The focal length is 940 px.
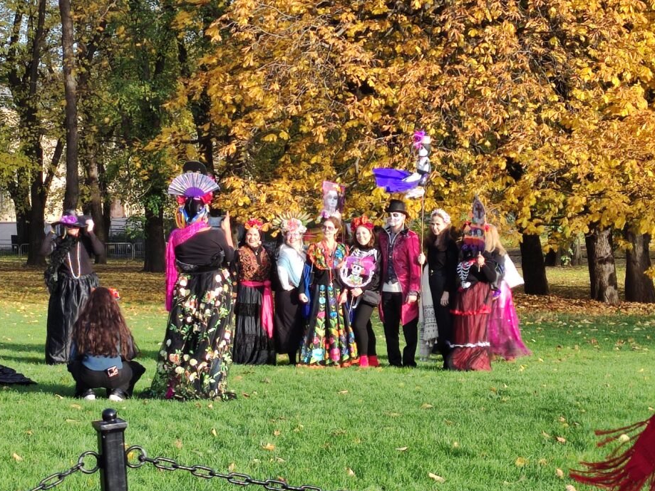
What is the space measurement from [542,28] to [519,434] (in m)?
11.6

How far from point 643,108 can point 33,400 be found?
39.7 ft

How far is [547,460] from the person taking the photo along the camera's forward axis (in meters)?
6.01

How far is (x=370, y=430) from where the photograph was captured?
22.6 ft

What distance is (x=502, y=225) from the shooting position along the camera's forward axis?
647 inches

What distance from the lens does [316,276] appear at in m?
11.6

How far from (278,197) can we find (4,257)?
116ft

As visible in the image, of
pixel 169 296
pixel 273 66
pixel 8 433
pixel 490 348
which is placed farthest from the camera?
pixel 273 66

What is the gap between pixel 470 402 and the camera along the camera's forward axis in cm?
823

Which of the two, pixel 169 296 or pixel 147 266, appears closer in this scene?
pixel 169 296

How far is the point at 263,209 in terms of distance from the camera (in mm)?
16410

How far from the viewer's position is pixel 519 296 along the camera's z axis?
23.0 m

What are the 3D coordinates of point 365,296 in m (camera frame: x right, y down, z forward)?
(0.46, 0.62, 11.48)

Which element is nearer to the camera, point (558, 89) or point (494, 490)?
point (494, 490)

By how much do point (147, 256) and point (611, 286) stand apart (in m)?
18.6

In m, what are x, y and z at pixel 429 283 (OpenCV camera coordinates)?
(1.23, 0.46, 11.33)

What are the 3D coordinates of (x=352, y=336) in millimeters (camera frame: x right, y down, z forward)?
(306, 1120, 11485)

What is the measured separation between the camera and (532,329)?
52.5ft

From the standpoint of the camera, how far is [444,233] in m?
11.2

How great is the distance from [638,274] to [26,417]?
58.3 feet

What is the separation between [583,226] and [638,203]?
1.04 meters

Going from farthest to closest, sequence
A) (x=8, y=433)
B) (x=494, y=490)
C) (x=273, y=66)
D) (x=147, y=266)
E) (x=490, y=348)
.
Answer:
(x=147, y=266) → (x=273, y=66) → (x=490, y=348) → (x=8, y=433) → (x=494, y=490)

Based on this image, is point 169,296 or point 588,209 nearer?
point 169,296
